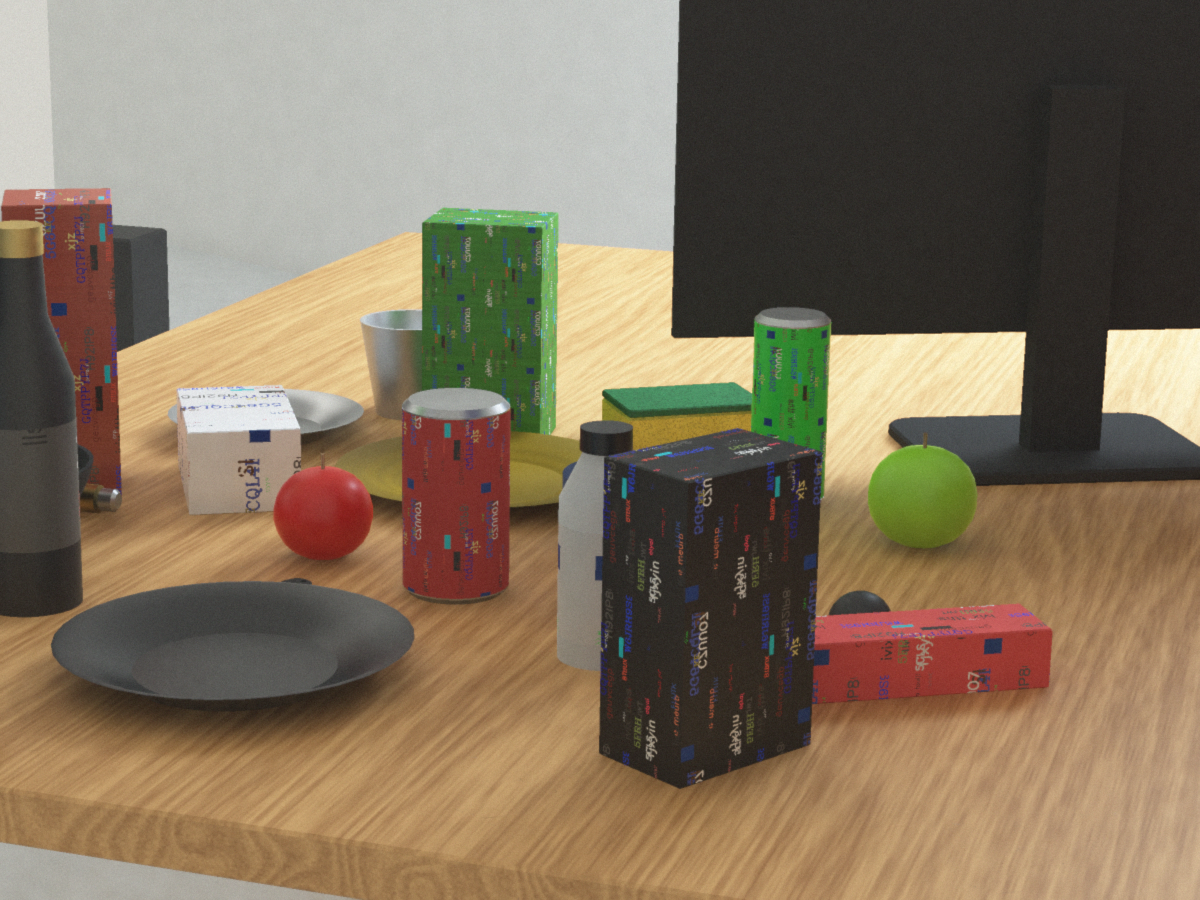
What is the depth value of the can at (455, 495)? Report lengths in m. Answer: 1.49 metres
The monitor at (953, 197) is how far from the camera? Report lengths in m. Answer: 1.81 metres
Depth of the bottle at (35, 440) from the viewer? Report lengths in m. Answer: 1.45 metres
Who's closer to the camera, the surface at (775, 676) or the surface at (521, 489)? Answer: the surface at (775, 676)
